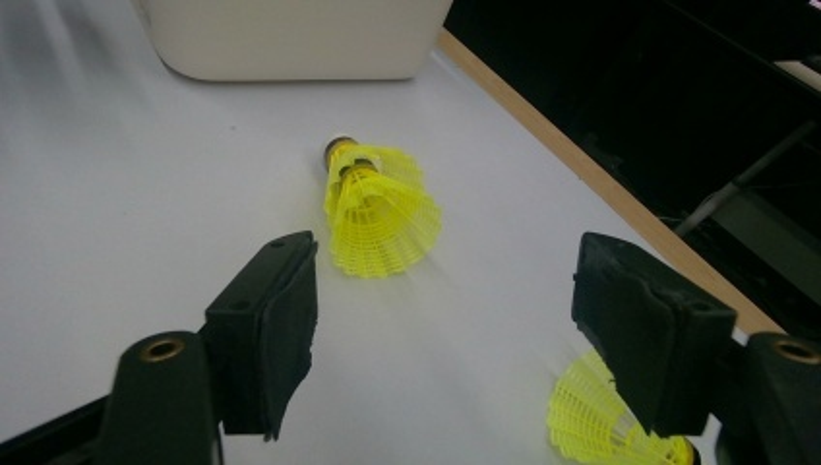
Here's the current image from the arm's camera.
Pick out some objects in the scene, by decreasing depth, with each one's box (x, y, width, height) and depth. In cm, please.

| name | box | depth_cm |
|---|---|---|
| white plastic bin | [134, 0, 317, 81] | 28.7 |
| yellow shuttlecock | [325, 136, 116, 141] | 26.8 |
| yellow shuttlecock | [546, 351, 155, 114] | 22.7 |

